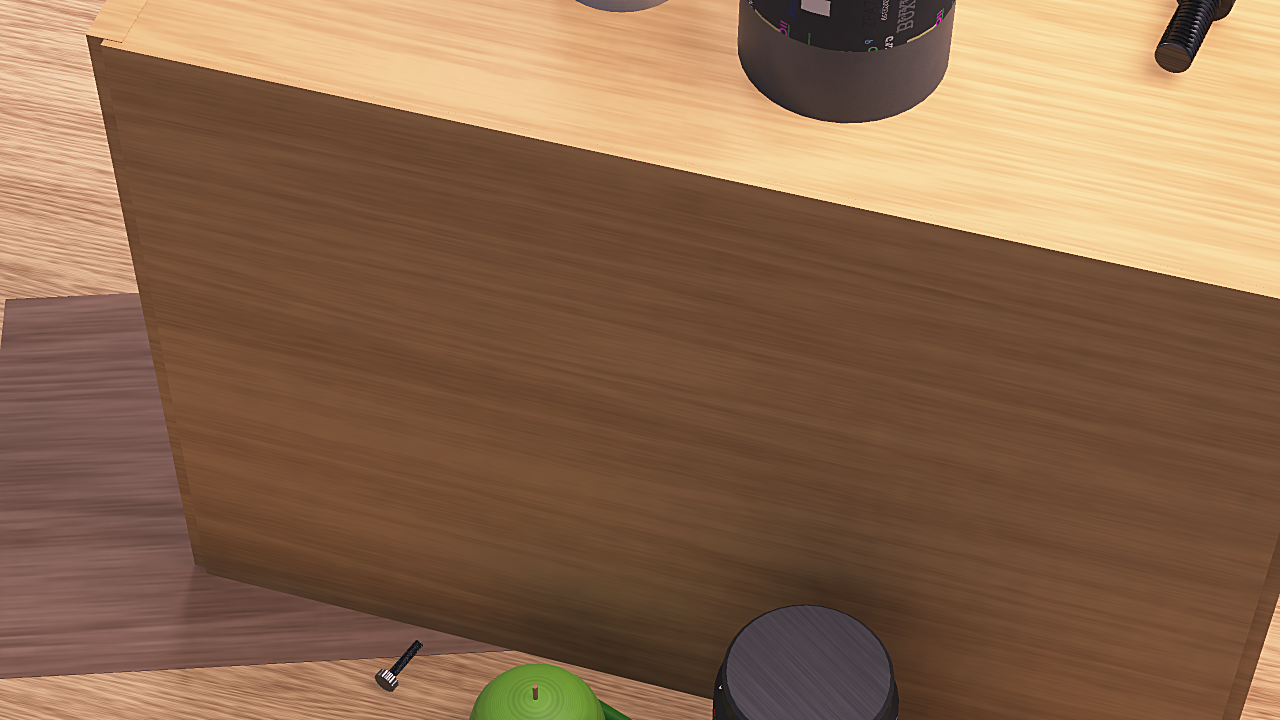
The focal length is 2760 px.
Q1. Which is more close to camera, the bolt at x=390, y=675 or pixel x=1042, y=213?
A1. Pixel x=1042, y=213

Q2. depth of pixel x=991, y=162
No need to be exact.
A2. Approximately 110 cm

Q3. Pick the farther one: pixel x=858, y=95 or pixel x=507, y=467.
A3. Pixel x=507, y=467

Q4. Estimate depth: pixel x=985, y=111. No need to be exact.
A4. Approximately 112 cm

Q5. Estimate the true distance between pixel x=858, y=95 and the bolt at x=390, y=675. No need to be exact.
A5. Approximately 44 cm

